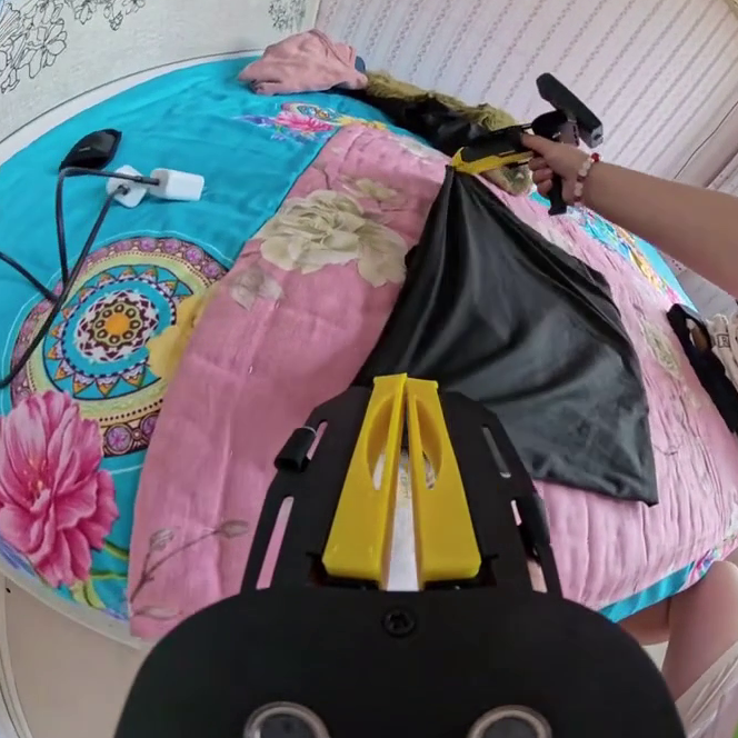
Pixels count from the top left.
**How far does the point at (614, 381) lie from the point of view of this shot? Measure in millimetres. A rough figure will do. Answer in a sentence.**
Its depth is about 296mm.

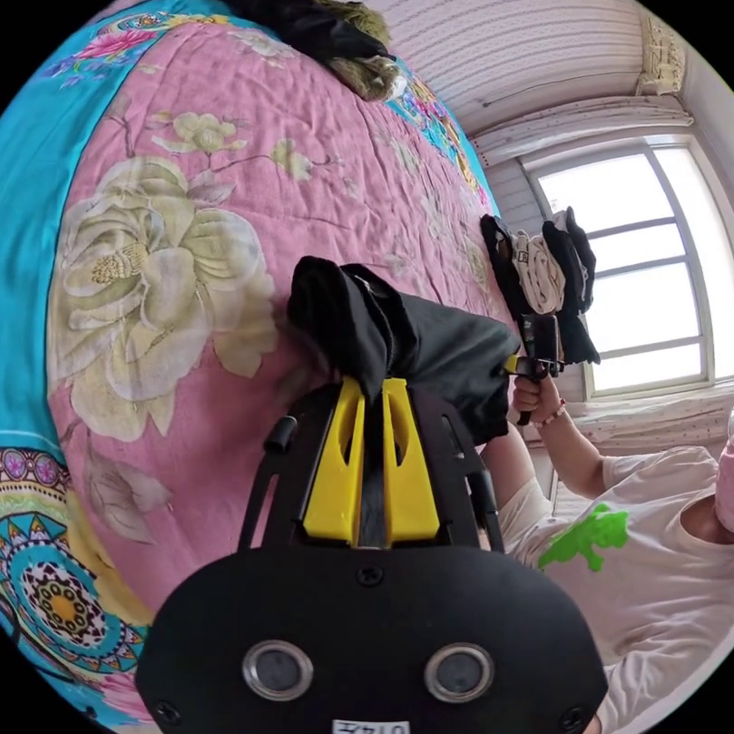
**How far does the point at (491, 206) lie from the point of view of this shot? Measure in millimetres. A rough figure will do. Answer in a sentence.**
Its depth is about 1250mm.

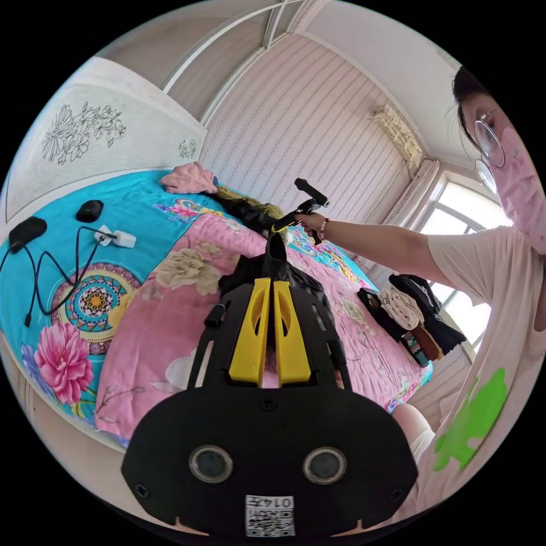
**How far does the point at (142, 248) lie from the point of view of this shot? Measure in millimetres. A rough figure will do. Answer in a sentence.**
Its depth is about 327mm.

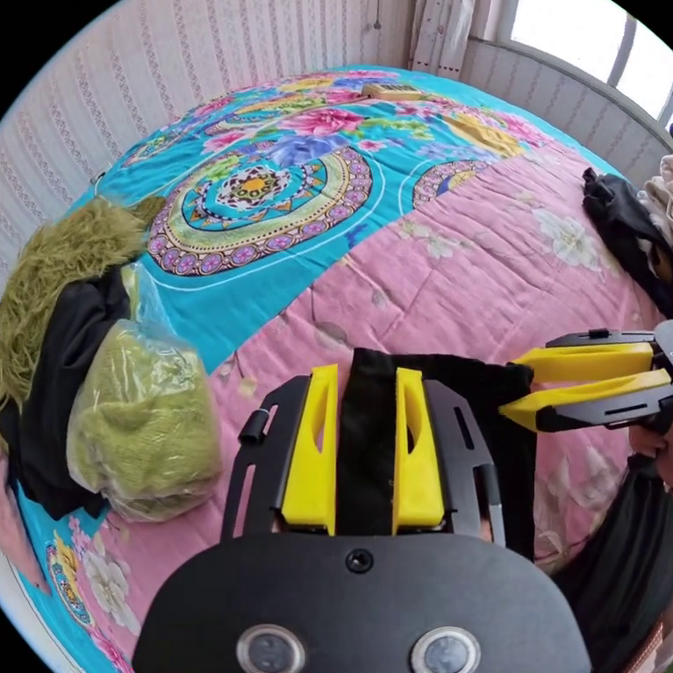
**How far does the point at (395, 253) lie from the point of view of this shot? Measure in millimetres. A rough figure will do. Answer in a sentence.**
Its depth is about 237mm.

